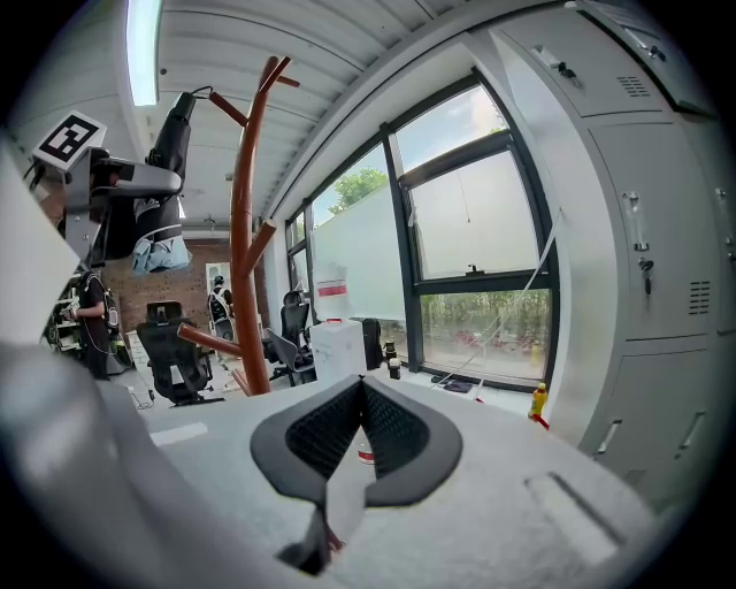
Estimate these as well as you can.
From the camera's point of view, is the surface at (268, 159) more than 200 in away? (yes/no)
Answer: No.
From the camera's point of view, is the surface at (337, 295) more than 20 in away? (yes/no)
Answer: Yes.
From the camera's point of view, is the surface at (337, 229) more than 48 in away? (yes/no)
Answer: Yes.
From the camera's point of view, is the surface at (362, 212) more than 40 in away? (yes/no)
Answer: Yes.
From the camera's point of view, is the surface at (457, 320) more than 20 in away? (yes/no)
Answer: Yes.
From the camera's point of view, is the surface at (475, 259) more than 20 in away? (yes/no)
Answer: Yes.
